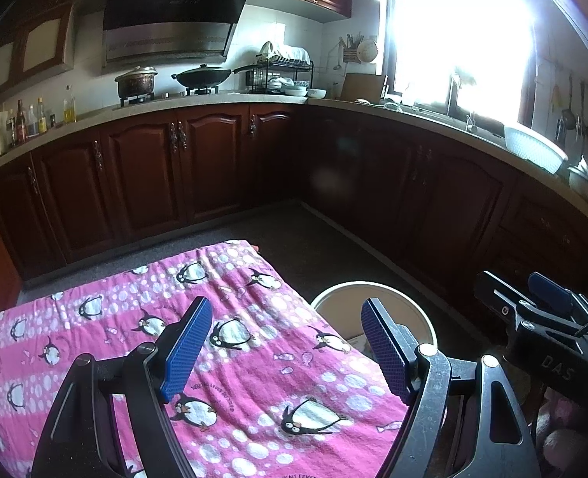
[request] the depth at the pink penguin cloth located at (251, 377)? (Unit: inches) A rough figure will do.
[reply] About 9 in.
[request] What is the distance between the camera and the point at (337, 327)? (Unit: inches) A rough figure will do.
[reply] It's about 22 in away.
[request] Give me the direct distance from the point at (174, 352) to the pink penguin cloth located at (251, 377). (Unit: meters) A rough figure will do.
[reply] Around 0.20 m.
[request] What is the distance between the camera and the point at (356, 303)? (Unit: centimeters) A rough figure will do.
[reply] Around 52 cm.
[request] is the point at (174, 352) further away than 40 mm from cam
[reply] Yes.
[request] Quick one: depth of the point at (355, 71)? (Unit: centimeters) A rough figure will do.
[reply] Depth: 153 cm.
